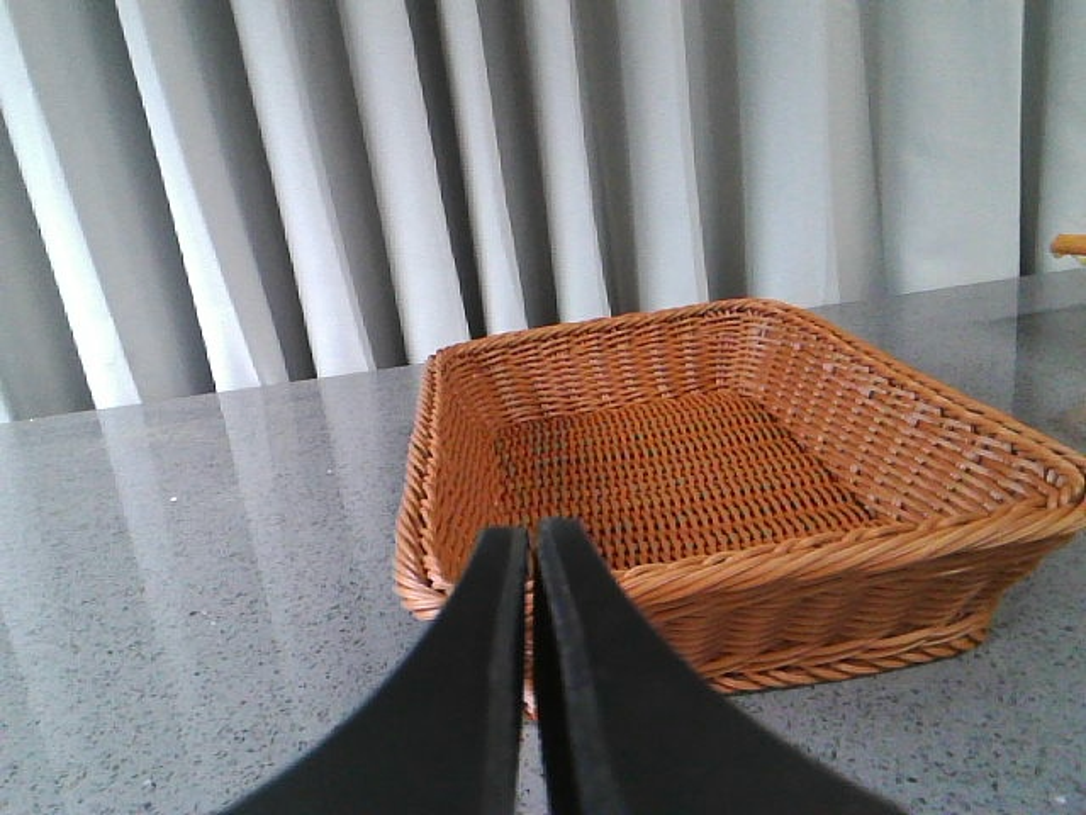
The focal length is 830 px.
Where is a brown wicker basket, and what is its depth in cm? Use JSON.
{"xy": [951, 542], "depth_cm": 24.9}
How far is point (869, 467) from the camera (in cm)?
39.3
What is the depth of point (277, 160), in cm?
70.3
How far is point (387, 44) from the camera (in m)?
0.68
